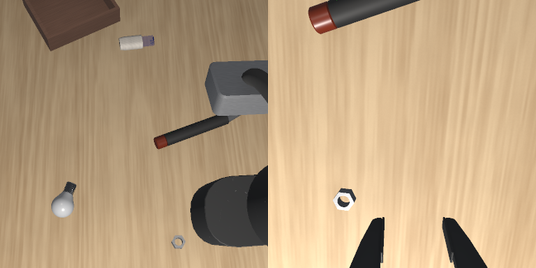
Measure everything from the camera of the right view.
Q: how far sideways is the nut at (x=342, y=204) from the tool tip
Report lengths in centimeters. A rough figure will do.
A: About 5cm to the left.
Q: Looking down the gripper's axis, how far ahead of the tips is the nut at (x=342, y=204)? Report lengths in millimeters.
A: The nut at (x=342, y=204) is 46mm ahead.
